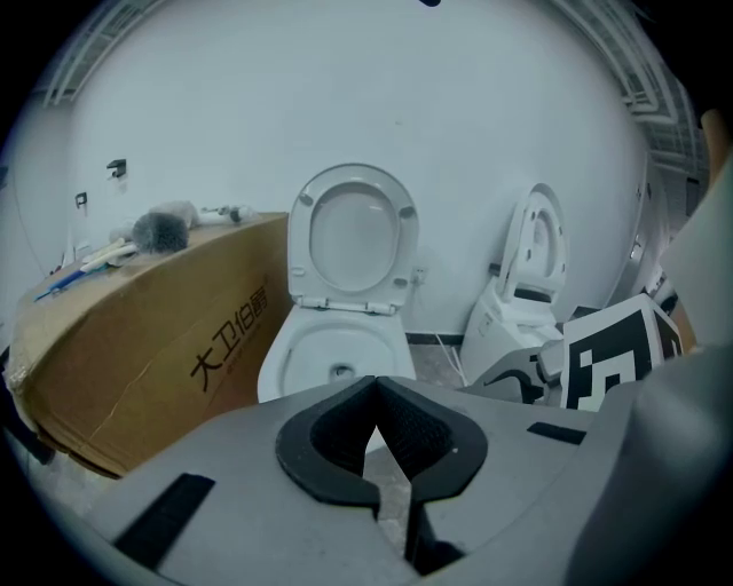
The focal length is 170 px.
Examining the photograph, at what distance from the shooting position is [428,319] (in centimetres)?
93.8

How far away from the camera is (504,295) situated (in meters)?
0.64

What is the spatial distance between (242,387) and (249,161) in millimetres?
840

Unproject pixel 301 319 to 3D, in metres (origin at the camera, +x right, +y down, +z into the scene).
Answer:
(-0.209, 0.086, 0.503)

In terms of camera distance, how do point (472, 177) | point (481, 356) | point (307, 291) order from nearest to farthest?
point (307, 291) < point (472, 177) < point (481, 356)

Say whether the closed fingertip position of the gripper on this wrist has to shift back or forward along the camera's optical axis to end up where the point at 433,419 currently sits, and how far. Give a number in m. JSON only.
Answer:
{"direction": "back", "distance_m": 0.053}

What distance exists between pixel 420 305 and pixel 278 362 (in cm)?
72.1

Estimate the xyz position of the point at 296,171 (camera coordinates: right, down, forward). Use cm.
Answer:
(-29.4, -47.9, 57.3)

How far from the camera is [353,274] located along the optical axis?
20.14 inches

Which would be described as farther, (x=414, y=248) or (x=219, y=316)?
(x=414, y=248)

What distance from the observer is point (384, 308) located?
547 mm

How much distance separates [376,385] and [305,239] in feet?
1.46

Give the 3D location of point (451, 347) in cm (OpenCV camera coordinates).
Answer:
(51.3, 35.2, 100.3)

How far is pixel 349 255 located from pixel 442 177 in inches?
20.52

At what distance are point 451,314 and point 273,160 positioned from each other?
3.753 ft

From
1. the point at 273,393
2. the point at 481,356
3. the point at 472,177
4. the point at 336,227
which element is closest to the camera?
the point at 273,393

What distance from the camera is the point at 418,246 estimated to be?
29.24 inches

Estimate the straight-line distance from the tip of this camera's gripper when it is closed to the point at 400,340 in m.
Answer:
0.40

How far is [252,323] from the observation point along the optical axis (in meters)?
0.46

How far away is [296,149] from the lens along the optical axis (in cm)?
53.2

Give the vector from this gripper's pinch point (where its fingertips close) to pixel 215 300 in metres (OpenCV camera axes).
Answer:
(-0.345, -0.034, 0.195)

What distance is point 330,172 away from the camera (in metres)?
0.40

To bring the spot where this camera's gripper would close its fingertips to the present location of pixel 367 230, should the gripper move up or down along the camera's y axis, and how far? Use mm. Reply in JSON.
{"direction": "up", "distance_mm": 224}

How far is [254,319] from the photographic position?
470 millimetres

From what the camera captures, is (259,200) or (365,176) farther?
(259,200)

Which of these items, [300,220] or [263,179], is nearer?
[300,220]

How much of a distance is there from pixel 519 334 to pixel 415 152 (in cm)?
83.2
